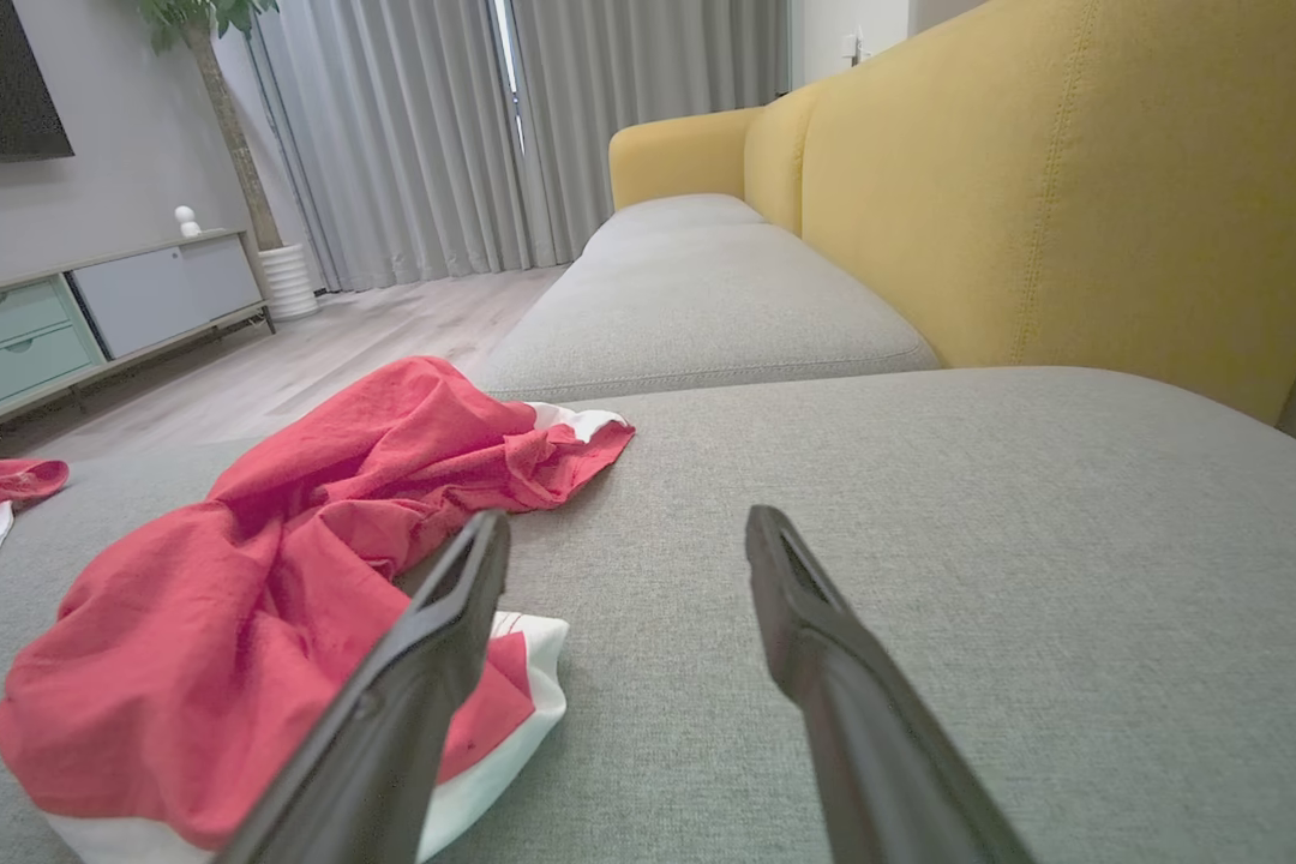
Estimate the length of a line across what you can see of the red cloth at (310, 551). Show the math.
Actual size ≈ 23.8 cm
Opposite edges: (47, 810), (476, 390)
Size in the image = √((476 - 47)² + (810 - 390)²) = 600 px
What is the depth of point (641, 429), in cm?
40.6
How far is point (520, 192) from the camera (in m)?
3.492
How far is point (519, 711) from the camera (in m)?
0.186
